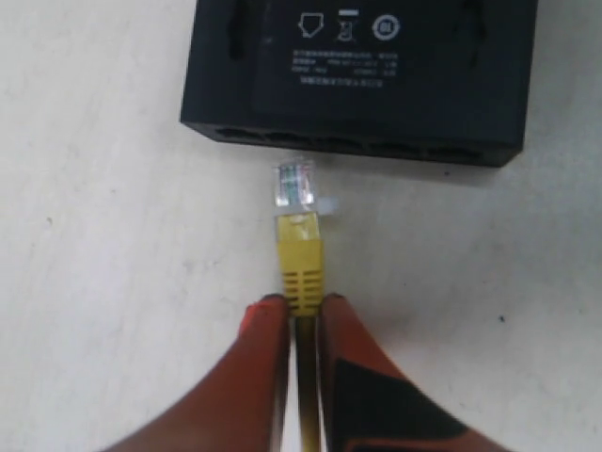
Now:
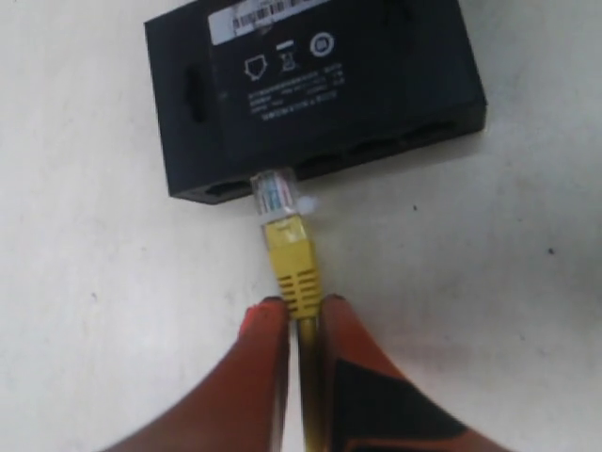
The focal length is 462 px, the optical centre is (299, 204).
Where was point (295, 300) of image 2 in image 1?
moved
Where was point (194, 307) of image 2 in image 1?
[149, 265]
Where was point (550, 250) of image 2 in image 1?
[501, 318]
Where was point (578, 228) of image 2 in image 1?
[532, 305]
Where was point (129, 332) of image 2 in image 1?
[76, 270]
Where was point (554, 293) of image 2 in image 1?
[492, 357]
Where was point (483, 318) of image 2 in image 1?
[421, 360]
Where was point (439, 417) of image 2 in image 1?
on the gripper
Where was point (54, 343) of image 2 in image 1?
out of view
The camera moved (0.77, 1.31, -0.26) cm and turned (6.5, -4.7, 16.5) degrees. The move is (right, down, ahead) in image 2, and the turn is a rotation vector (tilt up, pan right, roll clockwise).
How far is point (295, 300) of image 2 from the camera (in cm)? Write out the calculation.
Match in image 1: it moved, so can't triangulate
Depth ≈ 11.0 cm
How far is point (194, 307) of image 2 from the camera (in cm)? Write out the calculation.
Match in image 1: (149, 265)
Lens distortion: small
Without the rotation = (149, 265) rotated by (-6.5, 4.7, -16.5) degrees = (217, 352)
Shift in y = 352 - 307 = 45 px
Pixels from centre = 352 - 204 = 148 px
Depth = (focal length · move down - pixels from centre · move ahead) / shift = (462 · 1.31 - 148 · (-0.26)) / 45 = (605.22 - (-38.48)) / 45 = 643.7 / 45 = 14.3 cm
